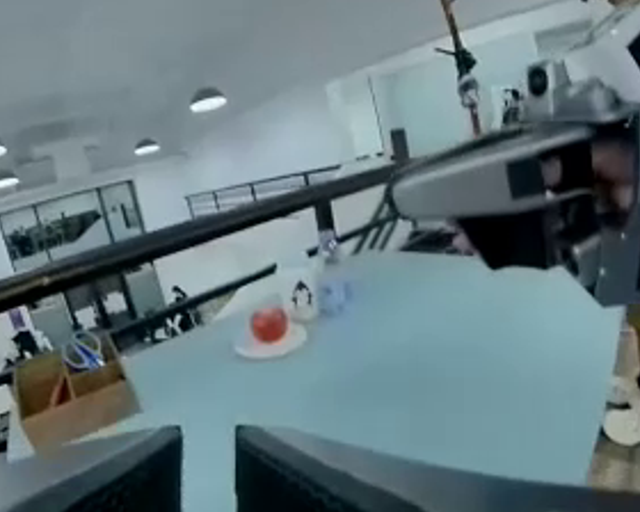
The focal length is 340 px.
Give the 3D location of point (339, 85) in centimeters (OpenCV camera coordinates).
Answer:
(42.5, -286.1, 564.0)

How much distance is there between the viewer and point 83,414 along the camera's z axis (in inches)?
18.27

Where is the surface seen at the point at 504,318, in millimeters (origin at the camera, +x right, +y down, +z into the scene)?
(381, 125, 705)

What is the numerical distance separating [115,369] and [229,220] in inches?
24.22

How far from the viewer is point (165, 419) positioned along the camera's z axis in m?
0.53

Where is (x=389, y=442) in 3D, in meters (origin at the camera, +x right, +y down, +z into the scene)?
(0.104, 0.249, 0.448)

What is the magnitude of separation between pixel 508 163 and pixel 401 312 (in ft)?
2.20

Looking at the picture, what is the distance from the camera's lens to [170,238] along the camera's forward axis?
916mm

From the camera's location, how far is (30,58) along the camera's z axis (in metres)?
3.14

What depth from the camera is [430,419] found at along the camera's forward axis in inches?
18.85

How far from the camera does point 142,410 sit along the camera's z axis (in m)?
0.56

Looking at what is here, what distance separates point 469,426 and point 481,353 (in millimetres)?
187

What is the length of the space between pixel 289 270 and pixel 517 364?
49.0cm

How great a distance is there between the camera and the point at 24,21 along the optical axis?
2.49 meters

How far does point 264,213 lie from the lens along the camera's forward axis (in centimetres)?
115.0

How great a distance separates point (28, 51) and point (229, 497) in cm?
528.3

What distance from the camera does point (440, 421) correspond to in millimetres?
472

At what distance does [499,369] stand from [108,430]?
2.218 feet
